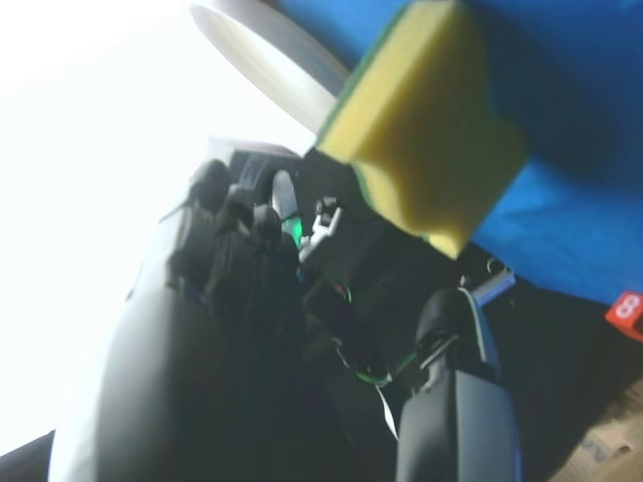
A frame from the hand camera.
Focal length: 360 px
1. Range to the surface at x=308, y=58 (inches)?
7.1 inches
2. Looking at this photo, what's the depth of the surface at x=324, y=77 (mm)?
184 millimetres
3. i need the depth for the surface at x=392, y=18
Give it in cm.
13.6 centimetres
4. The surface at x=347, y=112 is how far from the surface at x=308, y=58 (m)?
0.070 metres
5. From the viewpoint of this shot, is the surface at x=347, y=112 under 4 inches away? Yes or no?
no
